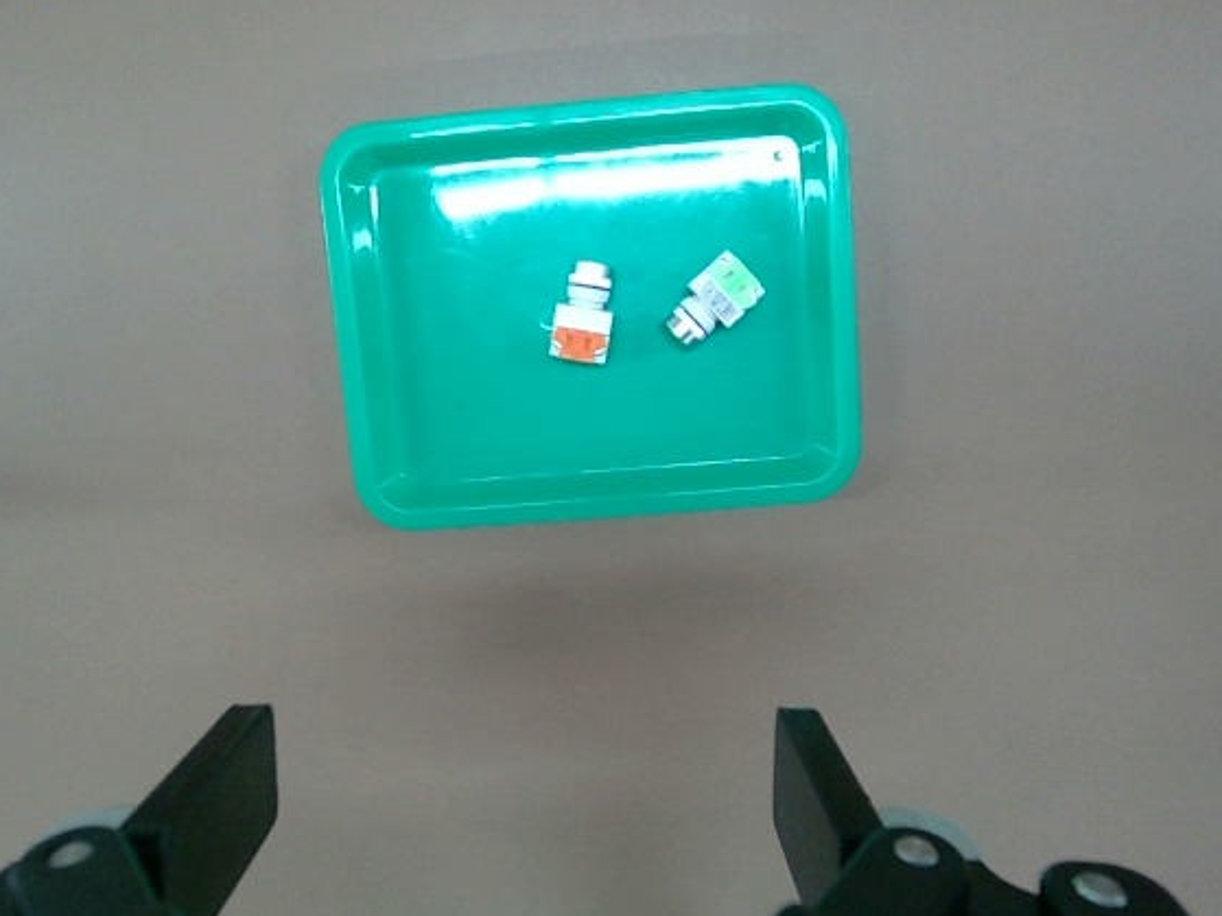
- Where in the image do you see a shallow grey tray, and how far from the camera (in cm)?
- I can't find the shallow grey tray in this picture.
